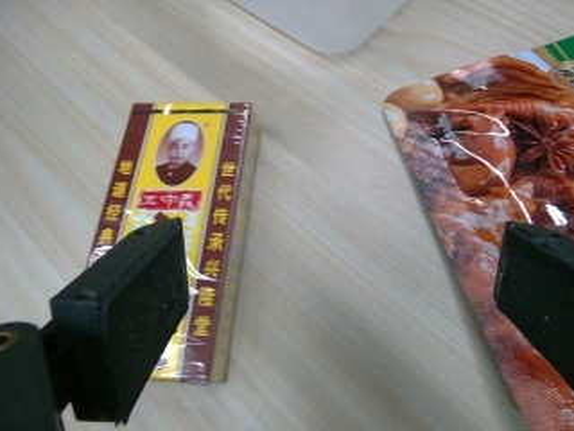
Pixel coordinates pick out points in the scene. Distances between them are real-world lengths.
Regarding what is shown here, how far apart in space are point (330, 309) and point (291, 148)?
0.267 feet

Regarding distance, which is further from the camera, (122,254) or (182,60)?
(182,60)

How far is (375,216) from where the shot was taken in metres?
0.176

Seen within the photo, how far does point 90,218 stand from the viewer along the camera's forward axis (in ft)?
0.648

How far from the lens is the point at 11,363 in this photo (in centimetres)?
5.6

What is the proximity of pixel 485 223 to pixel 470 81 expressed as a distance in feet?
0.246

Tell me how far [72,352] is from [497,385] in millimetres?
146

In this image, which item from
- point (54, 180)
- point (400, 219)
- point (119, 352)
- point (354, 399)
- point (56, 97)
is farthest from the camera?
point (56, 97)

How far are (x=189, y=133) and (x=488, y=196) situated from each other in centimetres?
13.5

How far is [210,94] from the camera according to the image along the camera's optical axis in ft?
0.708

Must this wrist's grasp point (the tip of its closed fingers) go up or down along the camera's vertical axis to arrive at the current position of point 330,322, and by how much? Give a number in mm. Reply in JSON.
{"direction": "down", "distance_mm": 38}

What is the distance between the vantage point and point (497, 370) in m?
0.145

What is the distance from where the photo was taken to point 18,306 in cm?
18.6

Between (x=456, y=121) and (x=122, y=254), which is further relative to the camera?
(x=456, y=121)

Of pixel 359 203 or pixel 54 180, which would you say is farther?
pixel 54 180

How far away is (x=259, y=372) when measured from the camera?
15.9 centimetres

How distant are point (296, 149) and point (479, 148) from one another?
86 mm

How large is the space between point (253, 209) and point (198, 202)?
3.0 cm

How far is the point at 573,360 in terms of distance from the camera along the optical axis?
2.81 inches

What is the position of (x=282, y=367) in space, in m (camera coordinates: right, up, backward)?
(-0.002, -0.062, -0.158)

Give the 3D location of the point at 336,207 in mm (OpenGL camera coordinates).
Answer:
(23, 4, -180)

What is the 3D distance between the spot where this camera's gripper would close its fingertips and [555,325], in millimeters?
56

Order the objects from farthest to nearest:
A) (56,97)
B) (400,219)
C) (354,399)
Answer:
(56,97)
(400,219)
(354,399)

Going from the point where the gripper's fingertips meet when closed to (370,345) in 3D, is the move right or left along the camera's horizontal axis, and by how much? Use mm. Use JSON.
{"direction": "right", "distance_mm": 19}

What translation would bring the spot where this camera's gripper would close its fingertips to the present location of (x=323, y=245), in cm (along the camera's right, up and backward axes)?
(0.2, -0.7, -6.3)

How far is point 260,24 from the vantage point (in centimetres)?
23.0

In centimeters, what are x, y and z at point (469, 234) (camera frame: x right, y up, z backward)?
(7.7, -0.8, -16.1)
